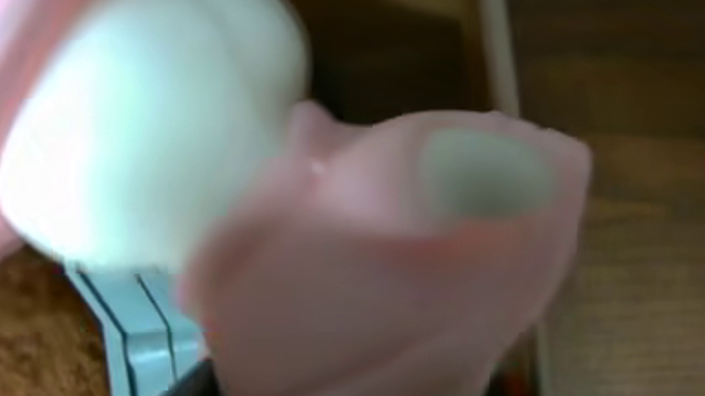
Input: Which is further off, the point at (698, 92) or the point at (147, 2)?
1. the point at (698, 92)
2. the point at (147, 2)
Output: 1.
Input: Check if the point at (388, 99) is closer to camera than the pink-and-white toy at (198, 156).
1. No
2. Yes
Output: 1.
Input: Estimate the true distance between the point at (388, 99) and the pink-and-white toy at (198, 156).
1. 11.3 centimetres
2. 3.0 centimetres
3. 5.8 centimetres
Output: 1.
